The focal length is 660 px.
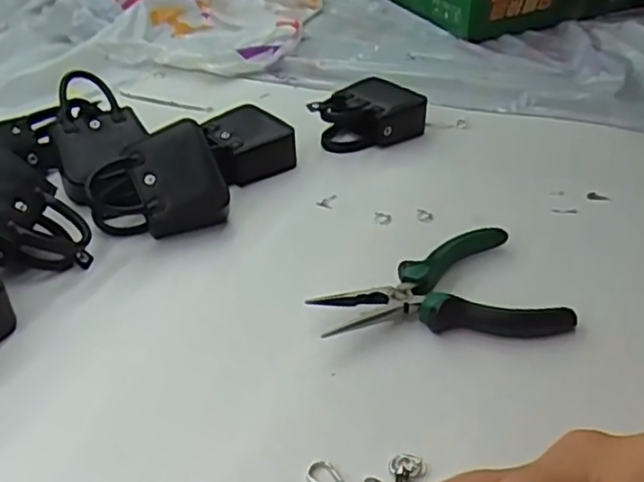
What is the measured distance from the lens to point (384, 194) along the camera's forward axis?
0.52m

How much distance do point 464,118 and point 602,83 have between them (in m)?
0.16

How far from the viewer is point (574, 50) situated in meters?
0.78

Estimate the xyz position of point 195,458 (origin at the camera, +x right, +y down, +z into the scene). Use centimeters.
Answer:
(-6.4, 11.0, 33.4)

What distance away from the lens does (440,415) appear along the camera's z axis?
14.10 inches

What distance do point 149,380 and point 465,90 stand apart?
1.494ft

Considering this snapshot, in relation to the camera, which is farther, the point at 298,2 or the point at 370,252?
the point at 298,2

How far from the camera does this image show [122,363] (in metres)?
0.39

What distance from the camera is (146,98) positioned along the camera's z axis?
2.272 ft

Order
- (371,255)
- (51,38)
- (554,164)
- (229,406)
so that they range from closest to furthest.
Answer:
(229,406) → (371,255) → (554,164) → (51,38)

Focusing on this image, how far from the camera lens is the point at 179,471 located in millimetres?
327

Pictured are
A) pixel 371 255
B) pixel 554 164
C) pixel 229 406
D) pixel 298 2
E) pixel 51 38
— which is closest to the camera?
pixel 229 406

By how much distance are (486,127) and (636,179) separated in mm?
151

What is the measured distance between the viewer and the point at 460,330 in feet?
1.31

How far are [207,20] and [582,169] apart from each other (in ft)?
1.80

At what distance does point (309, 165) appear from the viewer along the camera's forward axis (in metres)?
0.56

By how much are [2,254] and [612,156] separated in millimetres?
501

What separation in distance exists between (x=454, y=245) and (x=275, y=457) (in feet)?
0.65

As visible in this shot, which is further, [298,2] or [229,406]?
[298,2]

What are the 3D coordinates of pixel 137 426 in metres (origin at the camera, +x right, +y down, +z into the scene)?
(-0.100, 0.101, 0.356)

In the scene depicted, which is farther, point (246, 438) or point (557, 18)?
point (557, 18)

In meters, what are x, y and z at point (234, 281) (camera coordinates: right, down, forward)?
(-0.061, 0.028, 0.461)

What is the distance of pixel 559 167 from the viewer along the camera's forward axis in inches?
22.24
